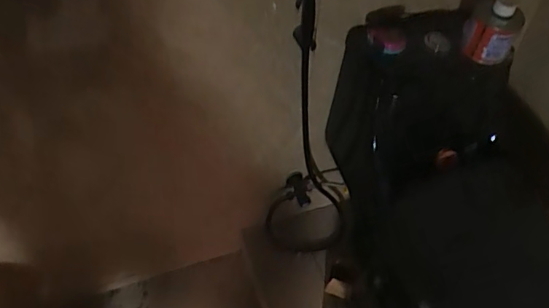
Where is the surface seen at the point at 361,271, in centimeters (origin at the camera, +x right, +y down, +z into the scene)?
(22.8, 30.5, 134.7)

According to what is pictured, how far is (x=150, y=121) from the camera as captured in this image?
1.276m

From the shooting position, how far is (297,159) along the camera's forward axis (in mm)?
1325

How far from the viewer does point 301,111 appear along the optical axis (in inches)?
47.07

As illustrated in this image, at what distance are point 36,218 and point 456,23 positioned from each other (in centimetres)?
104.0

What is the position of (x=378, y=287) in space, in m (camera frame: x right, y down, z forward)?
(0.259, 0.335, 1.291)

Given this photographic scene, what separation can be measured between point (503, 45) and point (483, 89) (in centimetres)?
11.8

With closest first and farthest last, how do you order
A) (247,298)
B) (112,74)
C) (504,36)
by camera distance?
(504,36) < (112,74) < (247,298)

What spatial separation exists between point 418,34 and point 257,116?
39.8cm

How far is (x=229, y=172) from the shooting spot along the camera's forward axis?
1348 mm

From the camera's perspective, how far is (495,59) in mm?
1048

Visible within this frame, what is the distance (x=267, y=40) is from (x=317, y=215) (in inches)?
24.52

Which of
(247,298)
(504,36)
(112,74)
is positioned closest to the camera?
(504,36)

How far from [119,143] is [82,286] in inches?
14.68

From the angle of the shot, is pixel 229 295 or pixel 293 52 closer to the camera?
pixel 293 52

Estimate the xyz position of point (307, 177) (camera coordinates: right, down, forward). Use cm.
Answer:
(8.8, 6.2, 137.9)

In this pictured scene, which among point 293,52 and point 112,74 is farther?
point 112,74

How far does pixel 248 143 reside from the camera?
127.8cm

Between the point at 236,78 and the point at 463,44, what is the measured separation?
0.489 meters

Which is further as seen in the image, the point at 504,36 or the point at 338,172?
the point at 338,172

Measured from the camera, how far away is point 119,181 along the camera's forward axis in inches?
54.31

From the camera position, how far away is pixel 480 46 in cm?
105.5

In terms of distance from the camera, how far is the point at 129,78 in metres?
1.247
